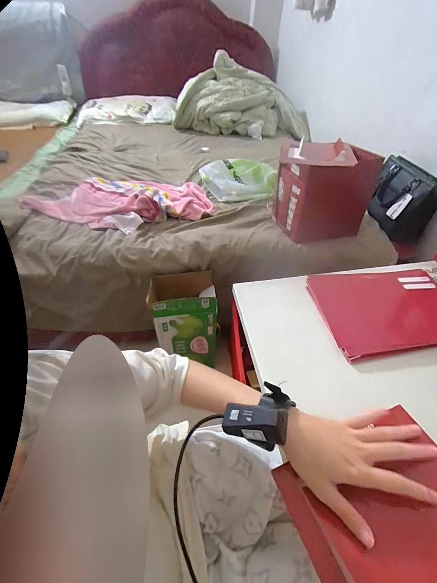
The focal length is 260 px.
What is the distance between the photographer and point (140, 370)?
1.148ft

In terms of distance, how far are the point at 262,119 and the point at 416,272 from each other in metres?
1.379

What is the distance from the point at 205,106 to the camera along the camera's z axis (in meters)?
1.599

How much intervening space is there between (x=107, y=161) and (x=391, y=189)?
1.275 metres

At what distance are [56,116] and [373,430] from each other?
2.423 m

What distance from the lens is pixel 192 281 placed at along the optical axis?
814 millimetres

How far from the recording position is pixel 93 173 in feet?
3.955

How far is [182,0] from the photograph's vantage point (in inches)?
59.40

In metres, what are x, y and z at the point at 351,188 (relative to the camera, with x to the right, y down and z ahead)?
(0.390, -0.301, 0.765)

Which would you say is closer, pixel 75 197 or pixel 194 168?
pixel 75 197

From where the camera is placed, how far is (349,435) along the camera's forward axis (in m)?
0.300

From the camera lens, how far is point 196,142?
156.1cm

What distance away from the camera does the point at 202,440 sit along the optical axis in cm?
45.3

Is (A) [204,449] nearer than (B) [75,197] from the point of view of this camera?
Yes

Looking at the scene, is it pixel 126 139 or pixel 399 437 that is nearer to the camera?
pixel 399 437

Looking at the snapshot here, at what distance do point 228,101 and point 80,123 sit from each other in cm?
103.5

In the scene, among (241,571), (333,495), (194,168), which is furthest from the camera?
(194,168)

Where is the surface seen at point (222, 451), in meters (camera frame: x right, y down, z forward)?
(0.007, 0.260, 0.425)

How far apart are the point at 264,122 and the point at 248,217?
0.975m

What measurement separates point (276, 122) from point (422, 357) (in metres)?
1.686

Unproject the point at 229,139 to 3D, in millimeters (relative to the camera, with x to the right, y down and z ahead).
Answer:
(66, -939, 1610)

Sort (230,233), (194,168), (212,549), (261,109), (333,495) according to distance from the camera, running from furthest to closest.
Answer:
(261,109)
(194,168)
(230,233)
(212,549)
(333,495)

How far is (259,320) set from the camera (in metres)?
0.493
